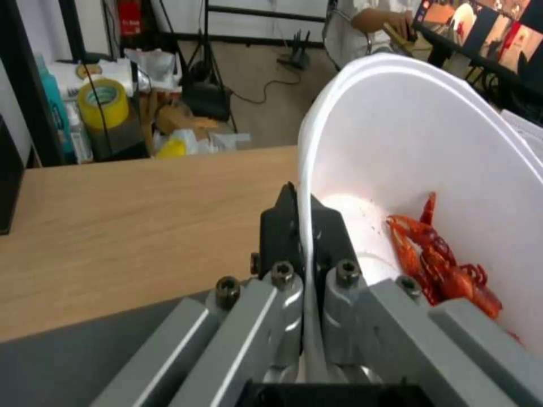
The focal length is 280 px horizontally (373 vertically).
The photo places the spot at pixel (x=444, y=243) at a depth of 22.4cm.
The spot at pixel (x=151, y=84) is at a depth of 155.0cm.
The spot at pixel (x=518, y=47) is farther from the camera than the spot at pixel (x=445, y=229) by 81.1cm.
